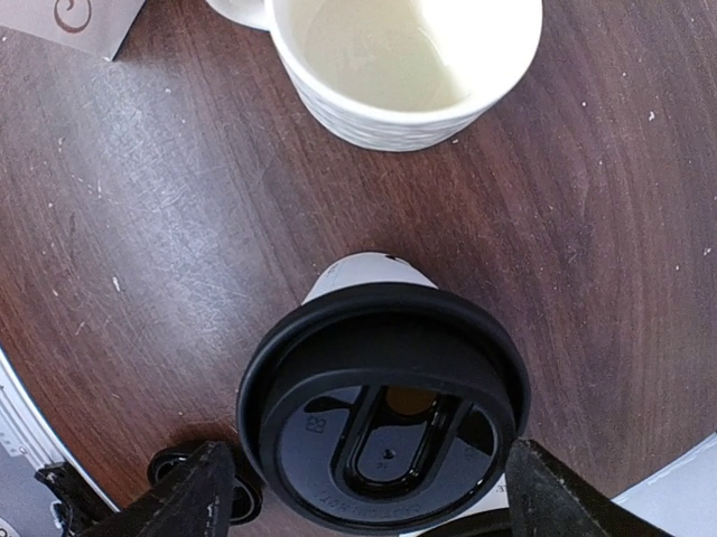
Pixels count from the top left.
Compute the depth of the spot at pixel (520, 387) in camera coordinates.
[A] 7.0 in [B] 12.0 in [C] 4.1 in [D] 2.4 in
C
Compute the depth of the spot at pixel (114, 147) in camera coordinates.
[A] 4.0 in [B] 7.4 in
B
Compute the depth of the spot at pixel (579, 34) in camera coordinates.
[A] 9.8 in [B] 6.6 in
B
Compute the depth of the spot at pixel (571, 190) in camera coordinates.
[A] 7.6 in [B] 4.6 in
A
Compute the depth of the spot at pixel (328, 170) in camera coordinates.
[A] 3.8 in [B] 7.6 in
B
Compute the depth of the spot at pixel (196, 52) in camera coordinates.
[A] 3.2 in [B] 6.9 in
B
